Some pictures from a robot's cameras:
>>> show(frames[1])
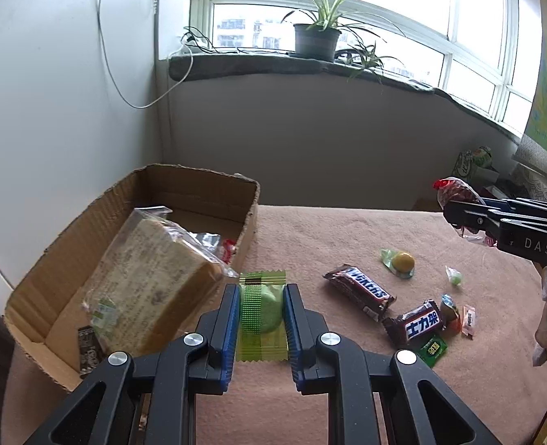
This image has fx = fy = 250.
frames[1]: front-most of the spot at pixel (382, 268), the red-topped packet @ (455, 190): The red-topped packet @ (455, 190).
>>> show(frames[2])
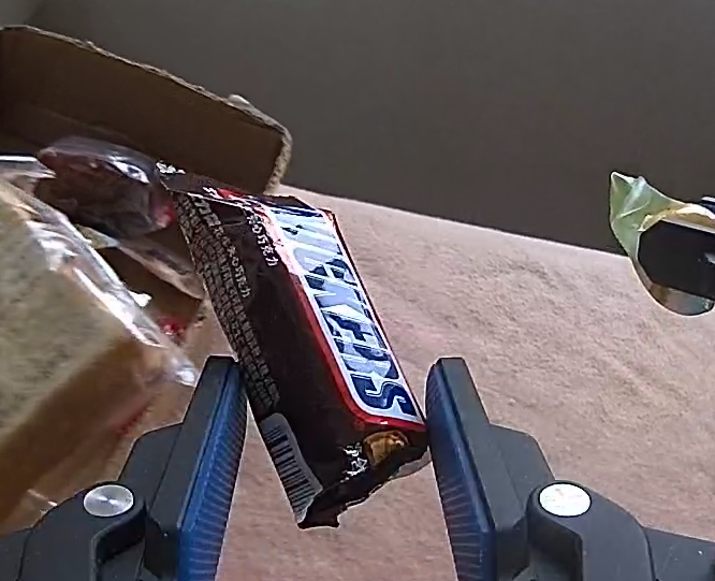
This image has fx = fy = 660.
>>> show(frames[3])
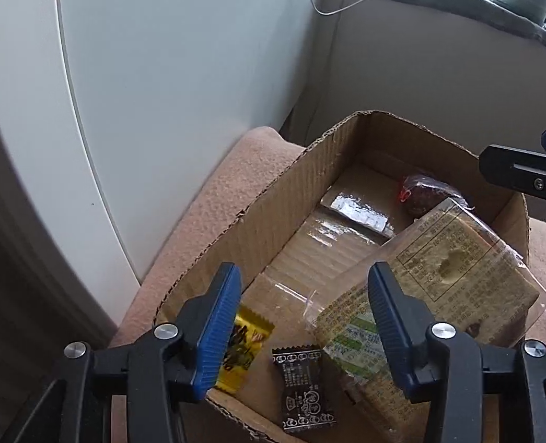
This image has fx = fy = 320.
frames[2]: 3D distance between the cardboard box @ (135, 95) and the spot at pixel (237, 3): 0.462 m.
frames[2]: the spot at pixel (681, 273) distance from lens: 0.166 m.
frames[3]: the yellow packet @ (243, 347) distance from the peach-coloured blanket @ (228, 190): 0.146 m.
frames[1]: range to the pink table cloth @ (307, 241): 0.302 m.
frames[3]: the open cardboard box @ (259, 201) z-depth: 0.182 m.
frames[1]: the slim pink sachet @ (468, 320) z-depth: 0.216 m.
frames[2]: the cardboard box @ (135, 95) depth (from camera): 0.275 m.
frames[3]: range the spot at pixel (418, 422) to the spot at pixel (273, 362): 0.087 m.
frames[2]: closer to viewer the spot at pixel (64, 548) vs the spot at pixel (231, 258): The spot at pixel (64, 548).
